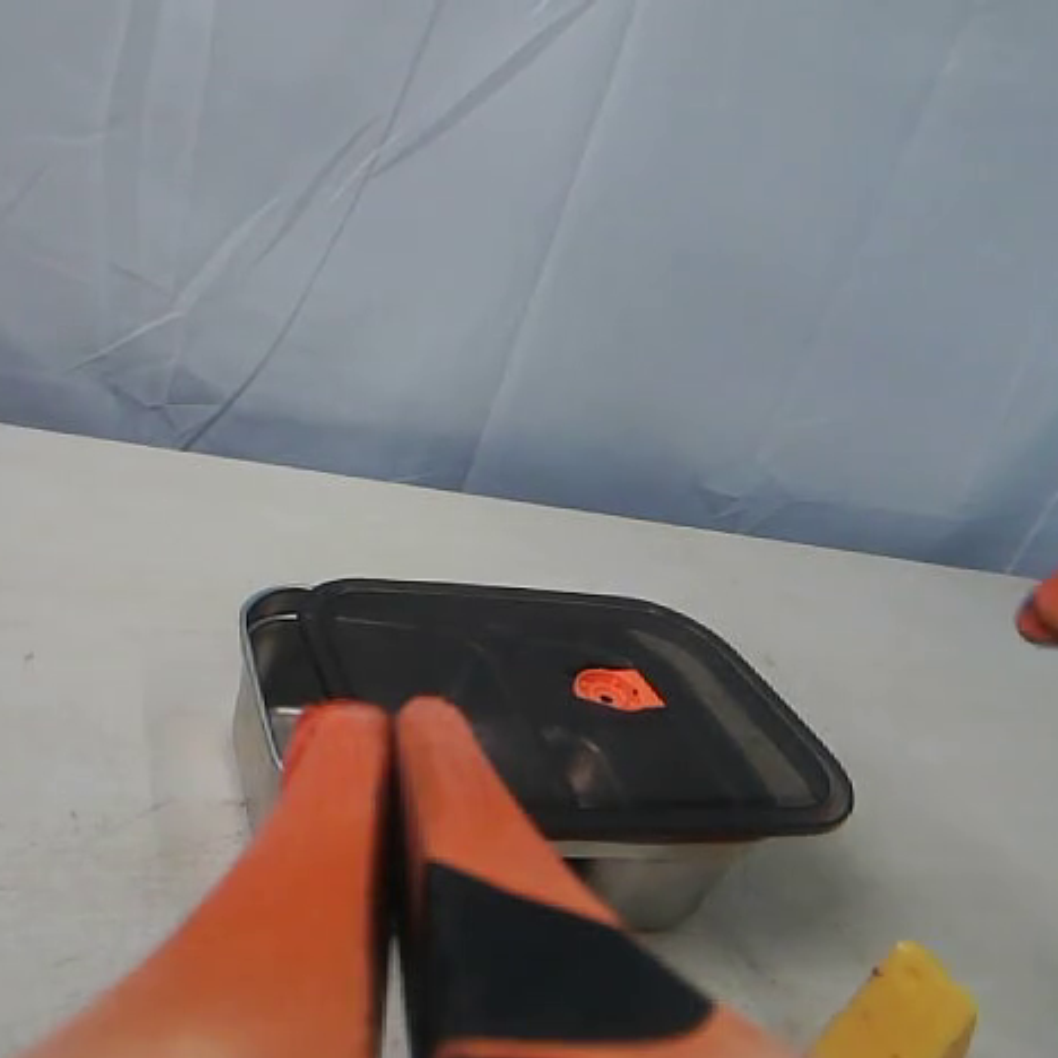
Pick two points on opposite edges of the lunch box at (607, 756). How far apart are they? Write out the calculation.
Real size ≈ 23.9 cm
Opposite edges: (243, 651), (840, 824)
Apparent size = √((840 - 243)² + (824 - 651)²) = 622 px
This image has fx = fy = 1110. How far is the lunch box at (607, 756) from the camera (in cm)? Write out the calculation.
Distance = focal length · real size / apparent size = 1110 · 23.9 / 622 = 42.7 cm
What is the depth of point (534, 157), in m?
0.766
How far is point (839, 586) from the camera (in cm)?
87.3
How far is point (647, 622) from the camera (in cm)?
54.5
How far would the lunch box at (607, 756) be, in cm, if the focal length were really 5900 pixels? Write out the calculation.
Distance = focal length · real size / apparent size = 5900 · 23.9 / 622 = 226.7 cm
